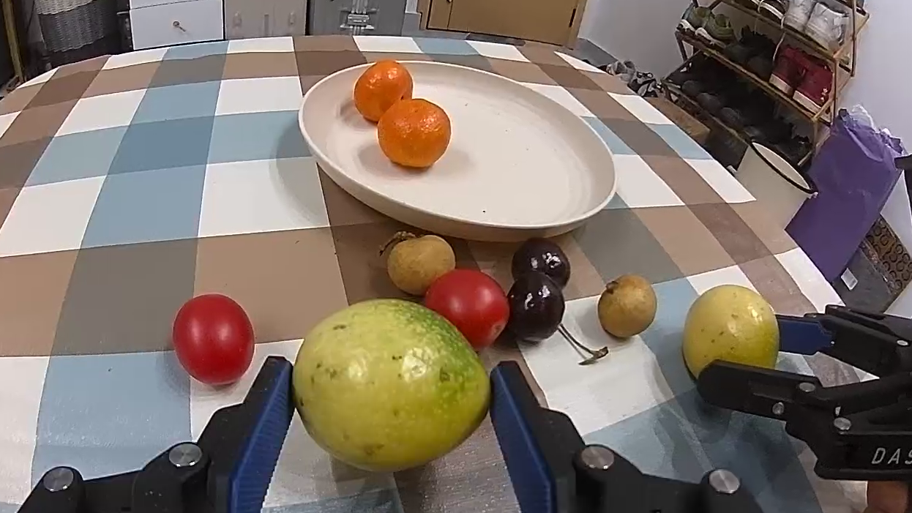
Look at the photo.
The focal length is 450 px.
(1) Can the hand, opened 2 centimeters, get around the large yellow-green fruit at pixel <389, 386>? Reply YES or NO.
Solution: NO
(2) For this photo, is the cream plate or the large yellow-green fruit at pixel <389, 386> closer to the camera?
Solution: The large yellow-green fruit, by the look of it.
